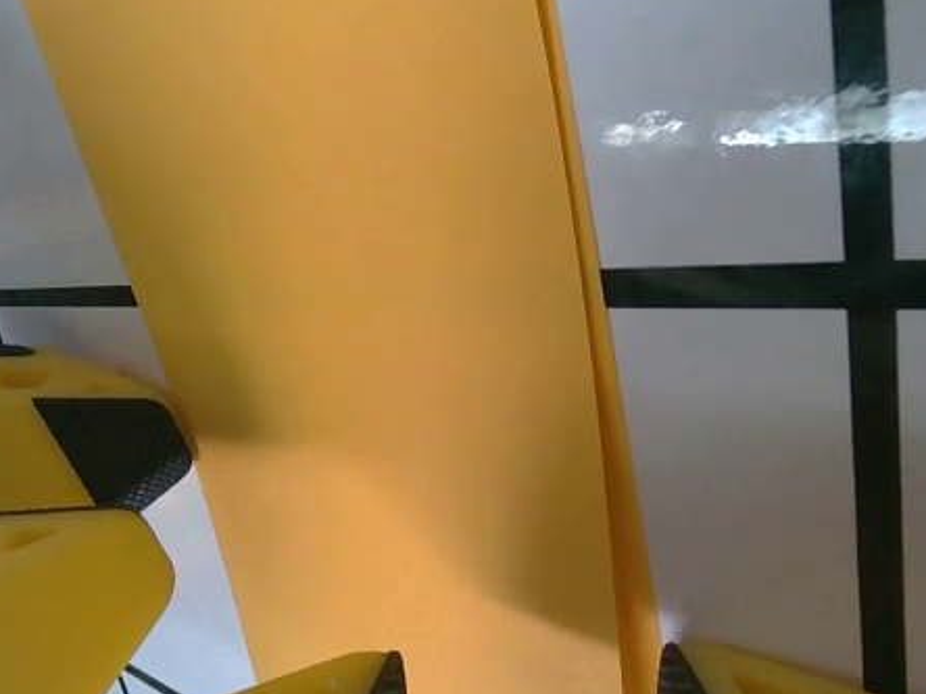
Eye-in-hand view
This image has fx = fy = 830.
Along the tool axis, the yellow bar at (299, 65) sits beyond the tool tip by 3.8 cm.
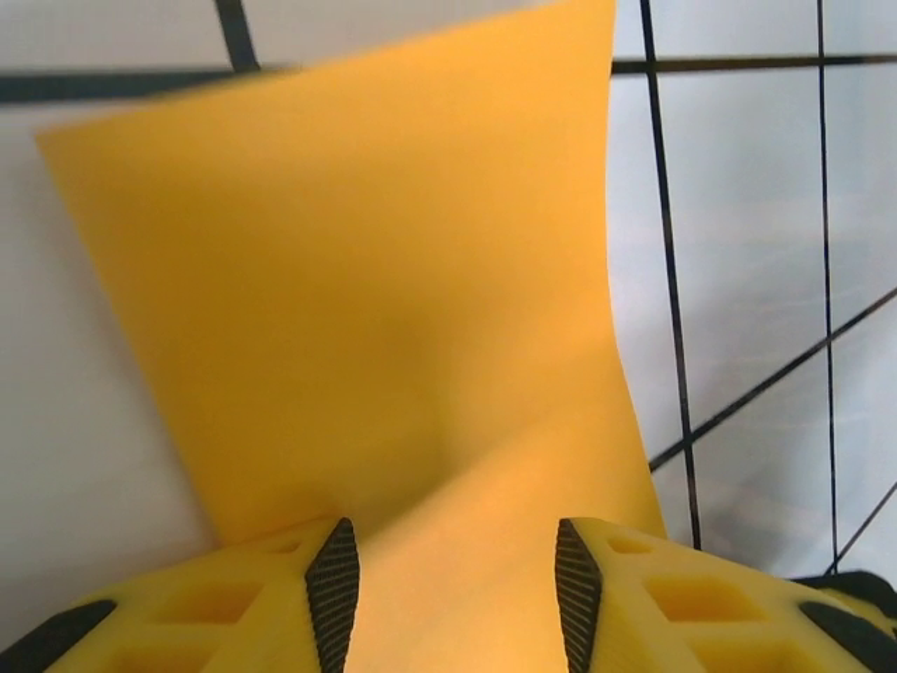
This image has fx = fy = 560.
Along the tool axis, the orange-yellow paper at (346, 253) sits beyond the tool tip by 1.9 cm.
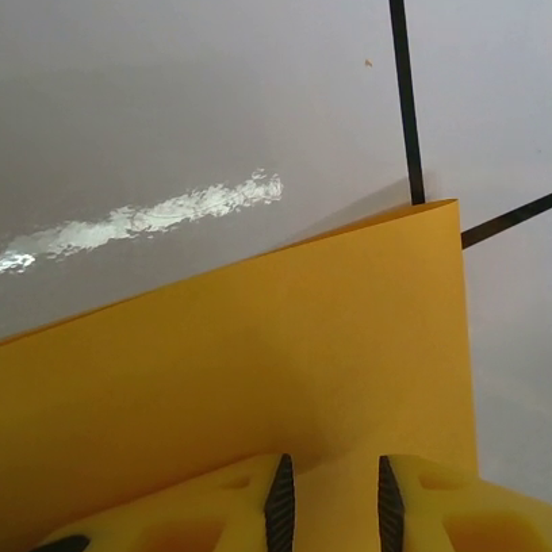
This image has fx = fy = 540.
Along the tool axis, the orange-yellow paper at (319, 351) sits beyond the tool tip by 1.0 cm.
